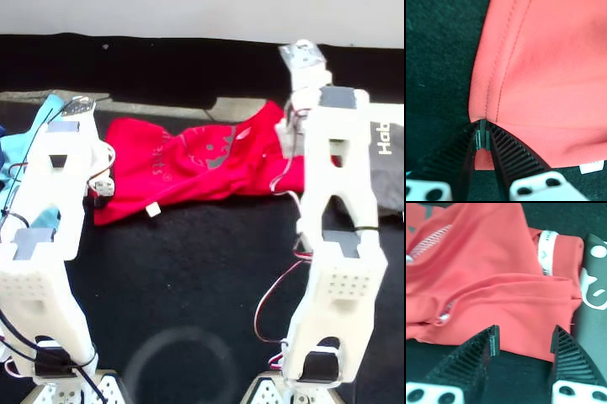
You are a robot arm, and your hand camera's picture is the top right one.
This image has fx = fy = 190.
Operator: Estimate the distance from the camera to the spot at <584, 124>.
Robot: 156 mm
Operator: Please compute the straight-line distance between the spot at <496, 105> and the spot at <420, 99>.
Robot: 49 mm
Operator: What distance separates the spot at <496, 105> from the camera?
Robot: 129 mm
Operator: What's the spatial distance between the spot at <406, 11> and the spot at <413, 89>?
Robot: 45 mm
